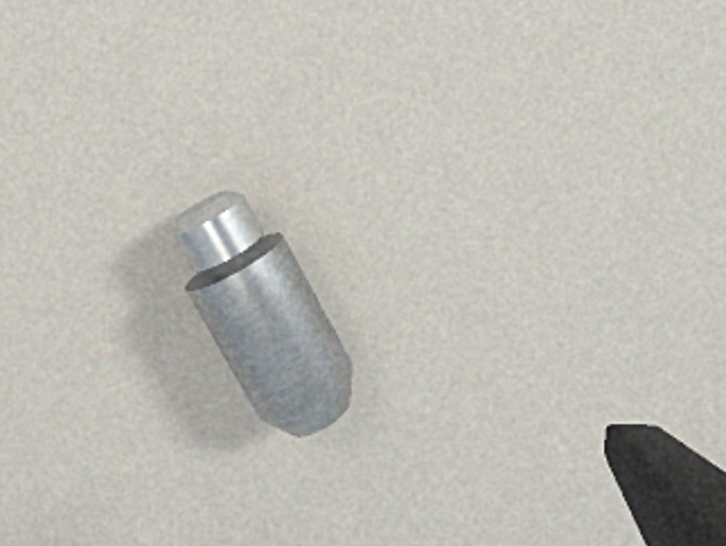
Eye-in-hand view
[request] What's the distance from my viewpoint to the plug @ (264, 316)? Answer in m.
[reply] 0.177
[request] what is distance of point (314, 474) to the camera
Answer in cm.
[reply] 21.4
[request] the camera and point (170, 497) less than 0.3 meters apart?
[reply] Yes.
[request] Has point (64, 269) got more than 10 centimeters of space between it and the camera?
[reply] Yes.
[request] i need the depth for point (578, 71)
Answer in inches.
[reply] 7.3
